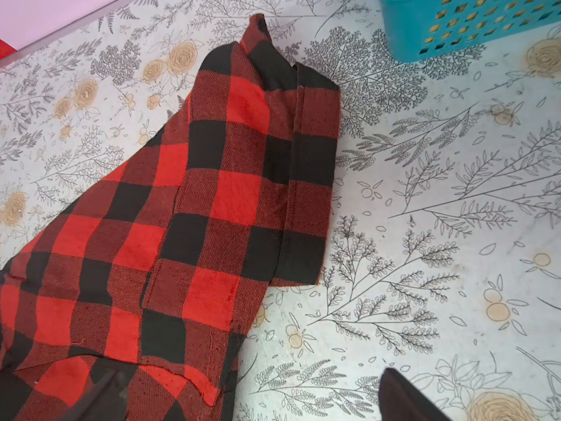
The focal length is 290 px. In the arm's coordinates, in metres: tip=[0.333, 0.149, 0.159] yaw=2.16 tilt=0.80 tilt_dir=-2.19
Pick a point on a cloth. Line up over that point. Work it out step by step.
Cloth: at (134, 289)
Spot straight below the gripper: (313, 341)
Gap right in the picture: about -0.149 m
Gap up in the picture: about 0.040 m
Picture right, in the arm's axes = (cos(yaw), sin(yaw)) = (cos(2.16), sin(2.16)) = (-0.556, 0.831)
Picture up, in the arm's axes = (-sin(yaw), cos(yaw)) = (-0.831, -0.556)
Move = gap right * picture right + gap up * picture up = -0.149 * (-0.556, 0.831) + 0.040 * (-0.831, -0.556) = (0.050, -0.146) m
Target = tip + move = (0.333, 0.149) + (0.050, -0.146) = (0.383, 0.003) m
Length of the move = sqrt(0.050^2 + (-0.146)^2) = 0.154 m
Lined up to begin with (within 0.02 m)? 0.154 >= 0.02, so no
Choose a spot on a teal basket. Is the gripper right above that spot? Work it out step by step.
Teal basket: at (443, 12)
Spot straight below the gripper: (313, 341)
Gap right in the picture: about 0.103 m
Gap up in the picture: about 0.190 m
Picture right, in the arm's axes = (cos(yaw), sin(yaw)) = (cos(2.16), sin(2.16)) = (-0.556, 0.831)
Picture up, in the arm's axes = (-sin(yaw), cos(yaw)) = (-0.831, -0.556)
Move = gap right * picture right + gap up * picture up = 0.103 * (-0.556, 0.831) + 0.190 * (-0.831, -0.556) = (-0.215, -0.020) m
Target = tip + move = (0.333, 0.149) + (-0.215, -0.020) = (0.118, 0.129) m
Length of the move = sqrt((-0.215)^2 + (-0.020)^2) = 0.216 m
Lined up (within 0.02 m)? 0.216 >= 0.02, so no
